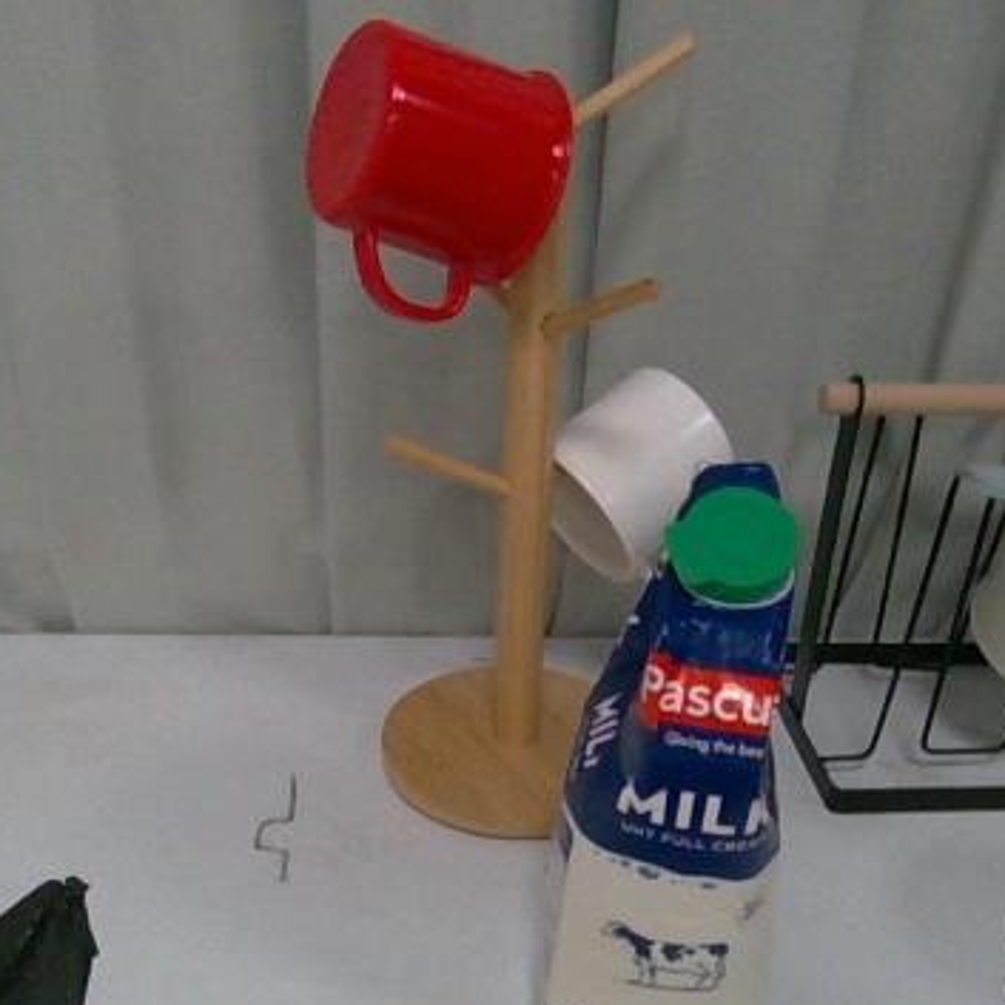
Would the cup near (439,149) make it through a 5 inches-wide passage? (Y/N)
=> Y.
